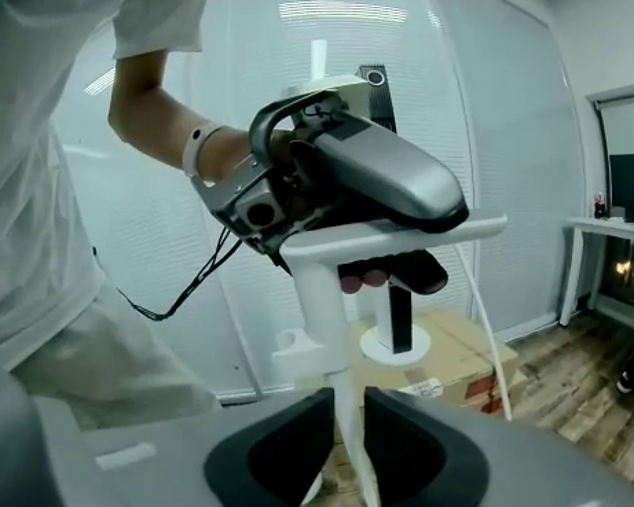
[request] delta depth the spot at [183, 198] vs the spot at [420, 342]? Answer in a sentence.
[reply] Depth-wise, the spot at [183, 198] exceeds the spot at [420, 342] by 232 millimetres.
[request] The spot at [161, 264] vs the cardboard box @ [460, 345]: is the first one nearer the camera?
[reply] no
[request] Which is closer to where the photo was taken from, the spot at [416, 177] or the spot at [216, 360]? Answer in a sentence.
[reply] For the spot at [416, 177] versus the spot at [216, 360], closer to the camera is the spot at [416, 177].
[request] Straight-line distance, the cardboard box @ [460, 345] to the spot at [502, 285]? Answer in a sentence.
[reply] A straight line from the cardboard box @ [460, 345] to the spot at [502, 285] would be 667 millimetres long.
